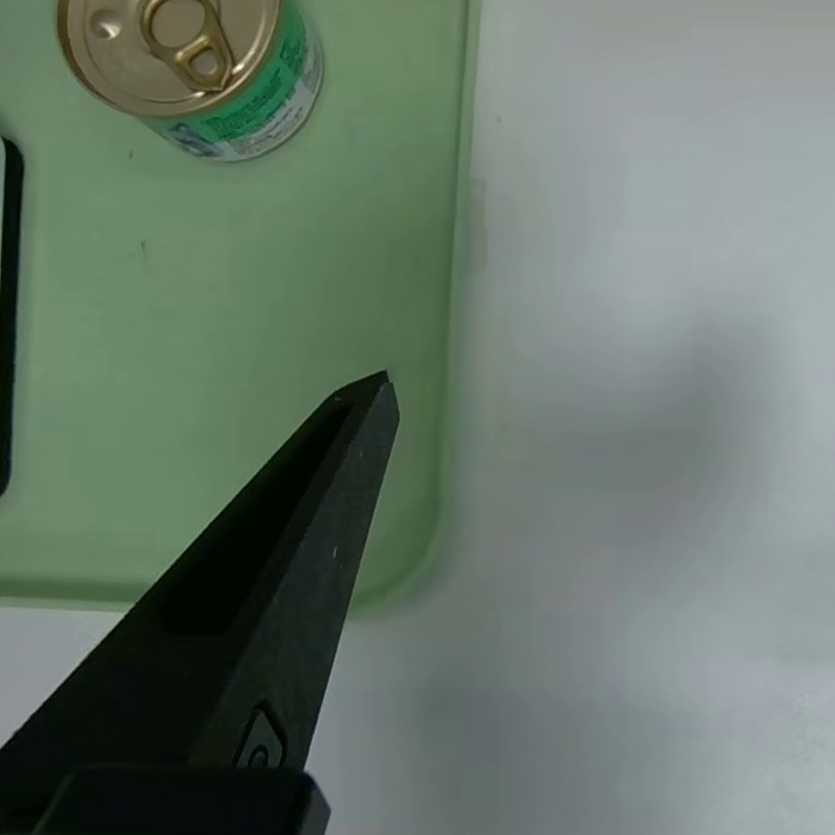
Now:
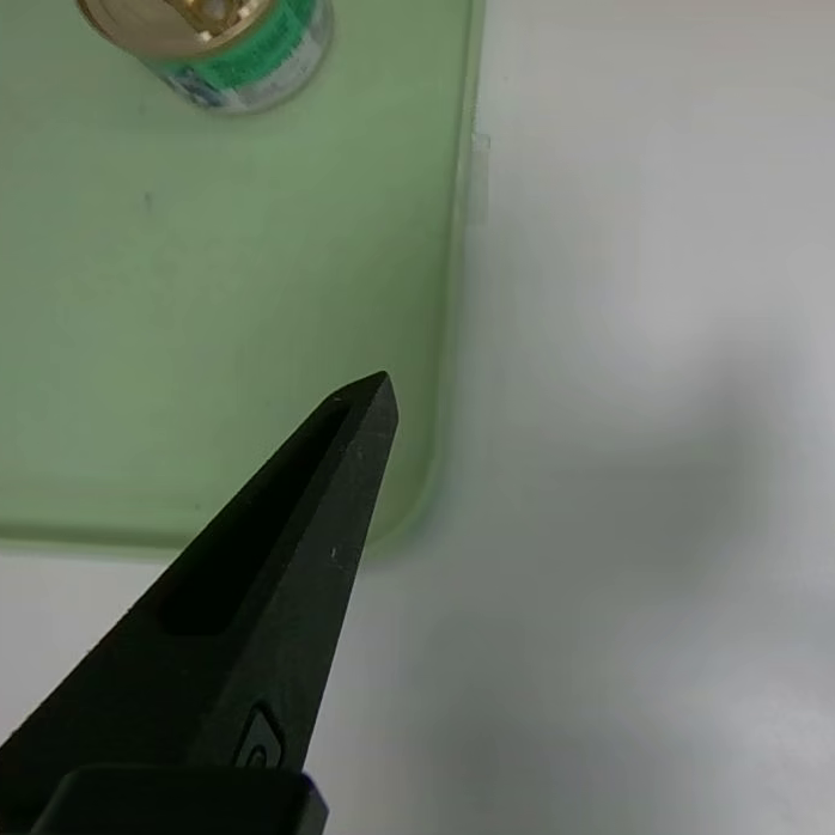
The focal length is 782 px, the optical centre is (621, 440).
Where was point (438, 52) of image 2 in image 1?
[431, 93]
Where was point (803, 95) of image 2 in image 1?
[795, 132]
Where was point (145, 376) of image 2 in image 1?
[154, 429]
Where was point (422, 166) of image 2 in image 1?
[420, 212]
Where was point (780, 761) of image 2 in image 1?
[780, 789]
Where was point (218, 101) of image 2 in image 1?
[212, 151]
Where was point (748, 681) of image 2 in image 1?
[749, 714]
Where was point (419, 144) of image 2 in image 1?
[415, 189]
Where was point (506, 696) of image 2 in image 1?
[519, 734]
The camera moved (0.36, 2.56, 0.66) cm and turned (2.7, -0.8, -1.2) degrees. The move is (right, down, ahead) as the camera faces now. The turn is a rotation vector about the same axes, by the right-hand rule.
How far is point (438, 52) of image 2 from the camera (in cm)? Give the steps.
In image 1: (431, 93)
Lens distortion: small
With the camera's turn undone = (431, 93) rotated by (-2.7, 0.8, 1.2) degrees = (453, 134)
Shift in y = 134 − 52 = 82 px
Pixels from centre = 134 − 440 = -306 px
Depth = (focal length × move down − pixels from centre × move ahead) / shift = (782 × 2.56 − (-306) × 0.66) / 82 = (2001.92 − (-201.96)) / 82 = 2203.88 / 82 = 26.9 cm
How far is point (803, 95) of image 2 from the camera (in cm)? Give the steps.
In image 1: (795, 132)
Lens distortion: small
With the camera's turn undone = (795, 132) rotated by (-2.7, 0.8, 1.2) degrees = (809, 177)
Shift in y = 177 − 95 = 82 px
Pixels from centre = 177 − 440 = -263 px
Depth = (focal length × move down − pixels from centre × move ahead) / shift = (782 × 2.56 − (-263) × 0.66) / 82 = (2001.92 − (-173.58)) / 82 = 2175.5 / 82 = 26.5 cm
